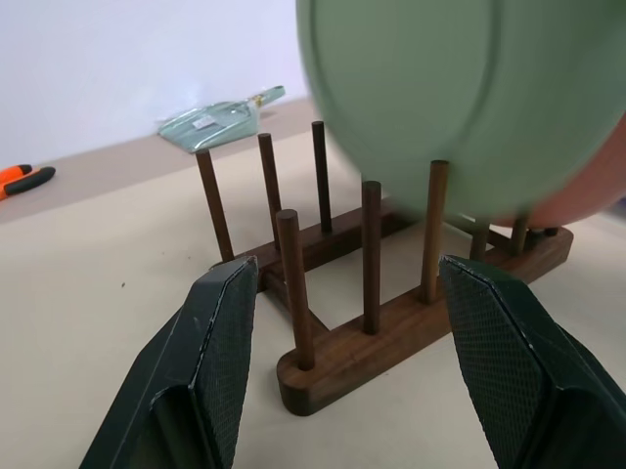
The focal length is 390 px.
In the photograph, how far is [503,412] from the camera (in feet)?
0.235

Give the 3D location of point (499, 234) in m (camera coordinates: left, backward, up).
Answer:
(-0.117, -0.245, 0.002)

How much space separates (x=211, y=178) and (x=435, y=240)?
0.417ft

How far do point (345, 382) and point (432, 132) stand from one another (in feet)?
0.399

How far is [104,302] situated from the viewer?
0.806 ft

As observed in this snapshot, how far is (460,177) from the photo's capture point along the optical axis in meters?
0.177

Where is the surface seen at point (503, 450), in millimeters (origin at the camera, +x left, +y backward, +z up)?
(-35, -72, -40)

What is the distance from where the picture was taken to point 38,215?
1.226 feet

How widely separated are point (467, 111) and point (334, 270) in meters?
0.137

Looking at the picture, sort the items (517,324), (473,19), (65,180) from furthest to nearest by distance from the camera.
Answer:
(65,180) → (473,19) → (517,324)

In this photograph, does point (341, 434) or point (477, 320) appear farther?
point (341, 434)

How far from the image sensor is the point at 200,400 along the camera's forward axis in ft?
0.199

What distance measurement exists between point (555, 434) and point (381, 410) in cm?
11.5

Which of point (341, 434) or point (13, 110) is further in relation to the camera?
point (13, 110)

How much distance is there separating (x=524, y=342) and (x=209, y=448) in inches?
2.22

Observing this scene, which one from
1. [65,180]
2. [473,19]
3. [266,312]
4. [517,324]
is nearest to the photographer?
[517,324]

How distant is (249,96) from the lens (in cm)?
66.1

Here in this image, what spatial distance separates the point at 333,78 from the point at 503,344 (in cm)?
19.7

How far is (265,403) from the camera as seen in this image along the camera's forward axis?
17.6cm

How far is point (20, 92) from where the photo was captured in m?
0.469

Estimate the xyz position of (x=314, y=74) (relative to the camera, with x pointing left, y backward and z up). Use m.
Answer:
(0.000, -0.239, 0.101)

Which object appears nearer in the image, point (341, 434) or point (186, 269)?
point (341, 434)

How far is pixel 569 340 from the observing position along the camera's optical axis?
6.6cm
